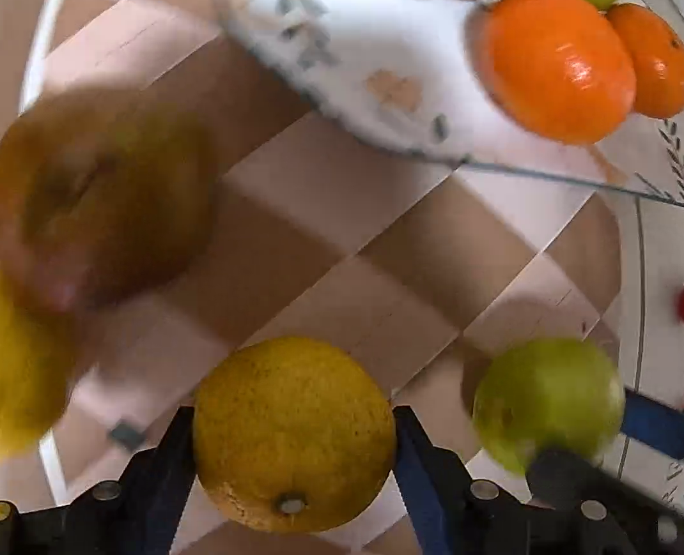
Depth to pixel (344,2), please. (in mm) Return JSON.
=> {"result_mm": 127}
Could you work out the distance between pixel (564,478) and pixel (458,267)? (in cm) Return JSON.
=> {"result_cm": 8.4}
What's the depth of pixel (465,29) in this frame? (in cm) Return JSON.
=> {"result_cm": 13.9}
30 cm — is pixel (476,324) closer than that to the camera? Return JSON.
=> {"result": true}
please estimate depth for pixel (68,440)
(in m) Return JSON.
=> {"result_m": 0.114}
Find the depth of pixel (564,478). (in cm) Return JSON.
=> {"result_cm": 9.0}
